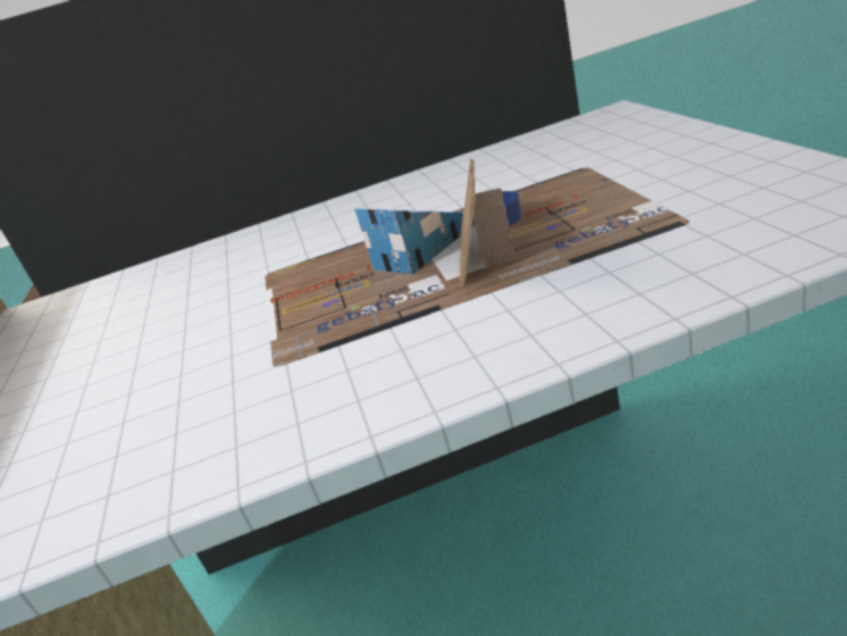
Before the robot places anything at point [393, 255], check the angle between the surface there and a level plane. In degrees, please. 90
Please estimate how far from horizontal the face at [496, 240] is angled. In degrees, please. 90
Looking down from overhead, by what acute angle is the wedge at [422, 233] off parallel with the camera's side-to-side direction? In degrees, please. 52
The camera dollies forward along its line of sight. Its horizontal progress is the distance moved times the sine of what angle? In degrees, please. 61
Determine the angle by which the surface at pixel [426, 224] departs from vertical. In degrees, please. 0
